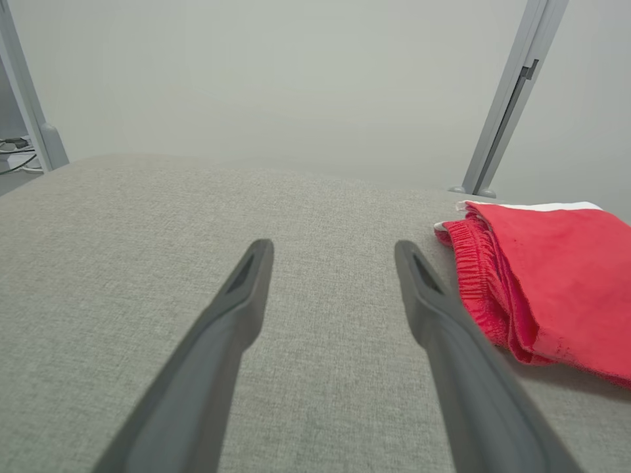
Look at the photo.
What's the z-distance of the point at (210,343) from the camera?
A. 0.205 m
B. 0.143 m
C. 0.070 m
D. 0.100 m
C. 0.070 m
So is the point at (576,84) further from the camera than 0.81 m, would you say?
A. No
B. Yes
A. No
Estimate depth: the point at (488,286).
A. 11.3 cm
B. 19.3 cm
B. 19.3 cm
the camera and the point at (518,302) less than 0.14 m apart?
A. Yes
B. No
B. No
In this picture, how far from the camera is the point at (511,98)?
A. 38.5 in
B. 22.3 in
B. 22.3 in
